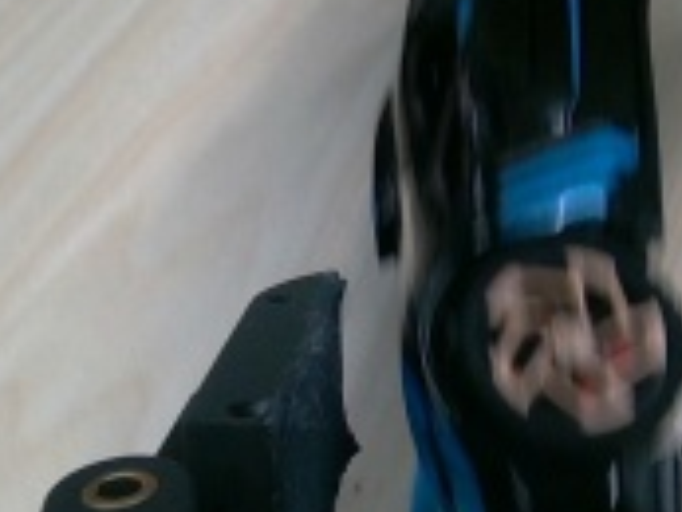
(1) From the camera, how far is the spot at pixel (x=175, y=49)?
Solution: Depth: 198 millimeters.
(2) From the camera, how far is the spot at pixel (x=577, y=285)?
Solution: Depth: 69 millimeters.
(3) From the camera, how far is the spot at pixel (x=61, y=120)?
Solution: Depth: 190 millimeters.
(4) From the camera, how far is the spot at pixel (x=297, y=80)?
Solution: Depth: 188 millimeters.
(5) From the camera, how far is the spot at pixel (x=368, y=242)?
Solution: Depth: 163 millimeters.
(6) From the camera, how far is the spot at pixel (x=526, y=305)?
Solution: Depth: 69 millimeters.
